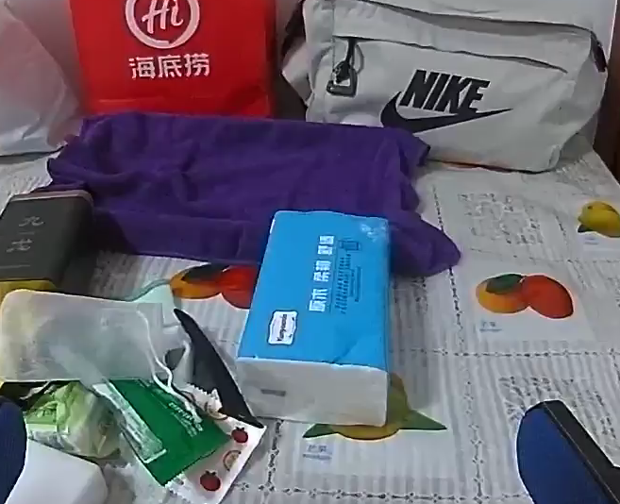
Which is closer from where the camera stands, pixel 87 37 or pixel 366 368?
pixel 366 368

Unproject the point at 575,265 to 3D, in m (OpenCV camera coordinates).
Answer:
(0.239, 0.013, 0.485)

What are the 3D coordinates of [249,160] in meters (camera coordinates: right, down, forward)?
(-0.065, -0.098, 0.621)

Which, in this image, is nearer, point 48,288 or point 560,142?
point 48,288

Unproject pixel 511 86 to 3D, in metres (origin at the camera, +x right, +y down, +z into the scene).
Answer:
(0.220, -0.177, 0.587)

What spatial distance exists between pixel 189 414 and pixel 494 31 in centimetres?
50.8

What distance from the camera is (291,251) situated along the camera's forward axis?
405 mm

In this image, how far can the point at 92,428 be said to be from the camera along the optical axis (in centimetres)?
30.7

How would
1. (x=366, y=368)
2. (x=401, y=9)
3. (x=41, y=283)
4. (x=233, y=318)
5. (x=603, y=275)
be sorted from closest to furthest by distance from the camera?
(x=366, y=368) → (x=41, y=283) → (x=233, y=318) → (x=603, y=275) → (x=401, y=9)

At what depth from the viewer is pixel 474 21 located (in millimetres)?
584

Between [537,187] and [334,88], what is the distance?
0.247m

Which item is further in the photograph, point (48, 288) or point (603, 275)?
point (603, 275)

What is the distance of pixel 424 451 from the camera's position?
13.19 inches

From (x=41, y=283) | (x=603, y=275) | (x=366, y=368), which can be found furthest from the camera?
(x=603, y=275)

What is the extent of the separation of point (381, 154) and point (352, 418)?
322 mm

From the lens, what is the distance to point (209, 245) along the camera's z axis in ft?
1.580

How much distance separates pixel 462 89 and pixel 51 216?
42.9 centimetres

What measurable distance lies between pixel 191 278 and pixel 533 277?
28.8 cm

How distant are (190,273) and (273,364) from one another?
17.4 centimetres

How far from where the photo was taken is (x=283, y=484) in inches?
12.51

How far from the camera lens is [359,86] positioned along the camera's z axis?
611 mm

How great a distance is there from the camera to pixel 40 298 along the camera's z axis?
1.141 ft

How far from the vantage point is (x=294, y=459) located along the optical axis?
33.2cm
